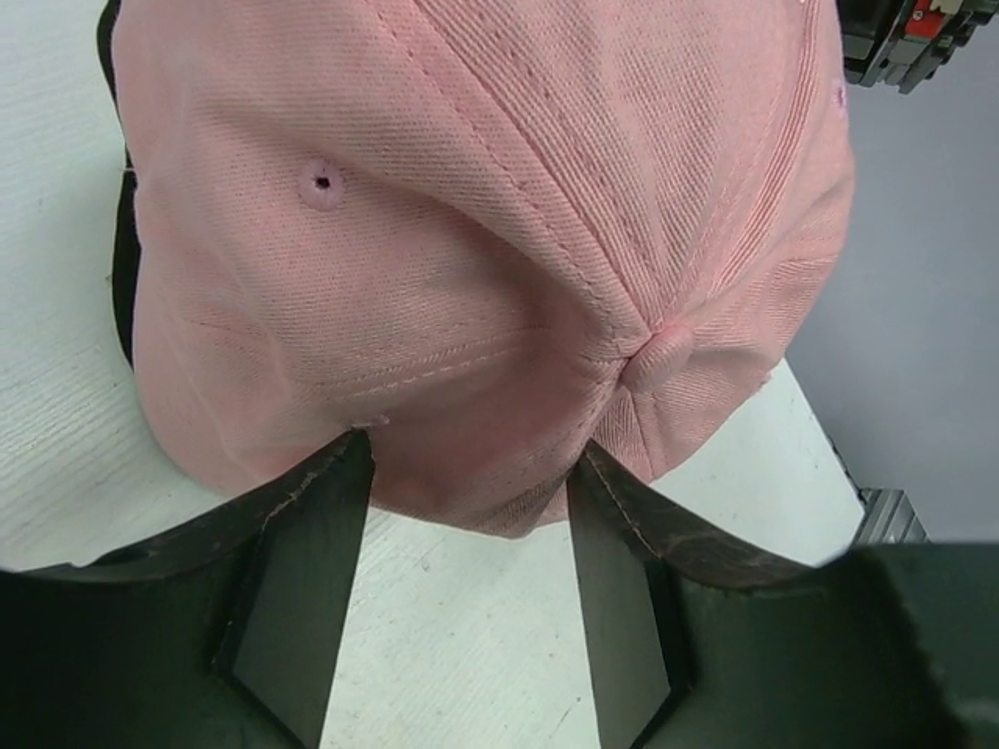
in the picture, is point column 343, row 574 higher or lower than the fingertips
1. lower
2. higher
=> 1
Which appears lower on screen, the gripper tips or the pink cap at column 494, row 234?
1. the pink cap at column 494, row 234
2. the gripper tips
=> 2
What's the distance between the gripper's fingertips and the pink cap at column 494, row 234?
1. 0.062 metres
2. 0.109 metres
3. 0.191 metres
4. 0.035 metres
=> 1
